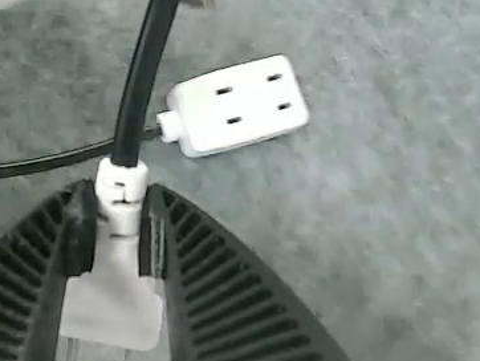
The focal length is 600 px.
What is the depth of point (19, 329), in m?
0.089
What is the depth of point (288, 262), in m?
0.231
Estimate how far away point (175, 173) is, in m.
0.233
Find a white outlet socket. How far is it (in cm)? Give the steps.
Location: (238, 106)
Edges: (160, 127), (299, 89)
Apparent size = √((299 - 160)² + (127 - 89)²) = 144 px
Actual size ≈ 5.7 cm
Distance from the camera = focal length · actual size / apparent size = 600 · 5.7 / 144 = 23.8 cm
